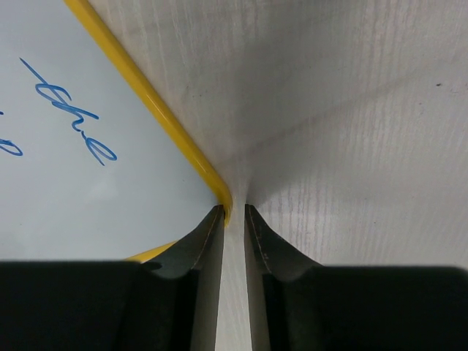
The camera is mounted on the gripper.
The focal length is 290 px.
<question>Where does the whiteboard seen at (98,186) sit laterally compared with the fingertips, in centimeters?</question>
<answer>7.9 cm to the left</answer>
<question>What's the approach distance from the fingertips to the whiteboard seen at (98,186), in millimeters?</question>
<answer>22 mm</answer>
